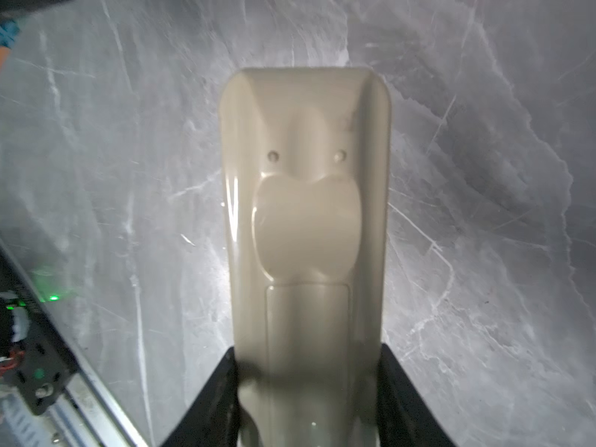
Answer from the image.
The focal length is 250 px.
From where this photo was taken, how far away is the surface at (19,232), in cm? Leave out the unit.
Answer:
31.8
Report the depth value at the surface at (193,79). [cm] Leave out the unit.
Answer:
25.9
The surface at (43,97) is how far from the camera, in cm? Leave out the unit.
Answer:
31.4
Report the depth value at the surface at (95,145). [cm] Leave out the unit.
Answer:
29.1
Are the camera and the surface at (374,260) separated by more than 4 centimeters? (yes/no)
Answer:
Yes
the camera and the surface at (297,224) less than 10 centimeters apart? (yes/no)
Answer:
Yes
